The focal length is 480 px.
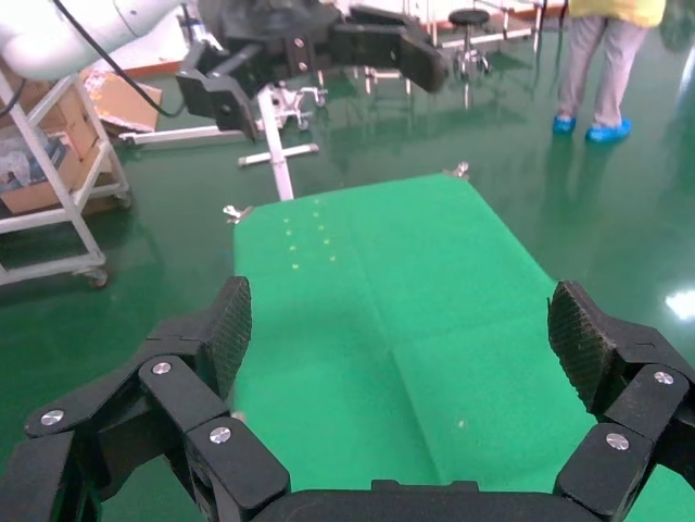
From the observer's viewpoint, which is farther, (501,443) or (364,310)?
(364,310)

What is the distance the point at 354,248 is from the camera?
2.986ft

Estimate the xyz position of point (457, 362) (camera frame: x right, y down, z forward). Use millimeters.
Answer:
(158, 144, 665)

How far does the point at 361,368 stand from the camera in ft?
2.25

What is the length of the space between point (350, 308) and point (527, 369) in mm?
292

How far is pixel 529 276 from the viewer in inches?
30.41

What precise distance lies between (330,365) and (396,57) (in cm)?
49.8

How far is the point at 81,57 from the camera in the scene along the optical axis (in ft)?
1.60

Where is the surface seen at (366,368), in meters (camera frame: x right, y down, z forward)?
(0.029, 0.155, 0.685)

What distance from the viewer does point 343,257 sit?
2.936 ft

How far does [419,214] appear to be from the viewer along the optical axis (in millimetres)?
964

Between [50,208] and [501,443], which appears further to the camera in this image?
[50,208]

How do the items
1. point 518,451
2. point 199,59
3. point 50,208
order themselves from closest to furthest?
point 199,59 → point 518,451 → point 50,208

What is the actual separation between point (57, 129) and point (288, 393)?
1458mm

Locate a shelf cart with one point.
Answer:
(75,219)

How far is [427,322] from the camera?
0.73m

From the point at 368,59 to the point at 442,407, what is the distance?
1.513 feet

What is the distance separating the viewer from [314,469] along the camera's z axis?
0.58 meters
